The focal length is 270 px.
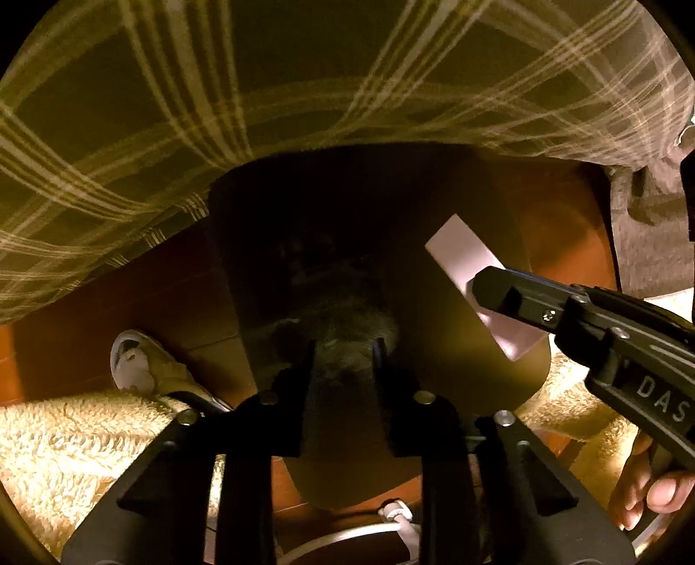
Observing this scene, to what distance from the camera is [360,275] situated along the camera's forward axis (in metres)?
0.135

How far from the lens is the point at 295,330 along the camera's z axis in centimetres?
12.2

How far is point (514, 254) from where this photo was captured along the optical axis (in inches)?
6.42

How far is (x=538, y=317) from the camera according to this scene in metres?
0.080

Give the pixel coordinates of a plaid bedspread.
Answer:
(304, 65)

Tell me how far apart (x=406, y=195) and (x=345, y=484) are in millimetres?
165

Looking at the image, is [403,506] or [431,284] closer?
[431,284]

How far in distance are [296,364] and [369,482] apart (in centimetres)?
7.7

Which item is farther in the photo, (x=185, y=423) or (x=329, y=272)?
(x=329, y=272)

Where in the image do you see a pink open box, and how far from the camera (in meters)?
[461,248], 0.122 meters

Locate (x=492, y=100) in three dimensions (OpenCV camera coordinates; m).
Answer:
(0.047, -0.059, 0.064)

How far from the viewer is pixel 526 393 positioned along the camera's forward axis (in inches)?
5.64

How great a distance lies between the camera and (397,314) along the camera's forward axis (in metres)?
0.136

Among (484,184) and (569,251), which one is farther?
(569,251)

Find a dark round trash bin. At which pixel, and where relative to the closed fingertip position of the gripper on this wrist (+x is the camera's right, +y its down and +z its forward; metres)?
(439, 370), offset (0.050, 0.014, 0.005)

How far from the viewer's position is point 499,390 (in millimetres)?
141

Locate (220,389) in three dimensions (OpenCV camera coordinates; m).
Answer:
(-0.163, 0.139, 0.295)

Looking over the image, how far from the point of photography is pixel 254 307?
0.119m

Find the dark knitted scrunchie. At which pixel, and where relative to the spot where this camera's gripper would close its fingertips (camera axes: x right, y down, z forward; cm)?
[343, 322], offset (-0.2, -1.5, -0.2)

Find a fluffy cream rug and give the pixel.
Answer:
[65,443]

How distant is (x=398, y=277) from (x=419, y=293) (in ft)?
0.048

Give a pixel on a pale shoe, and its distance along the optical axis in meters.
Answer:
(135, 365), 0.223 meters

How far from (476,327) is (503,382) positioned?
44 millimetres
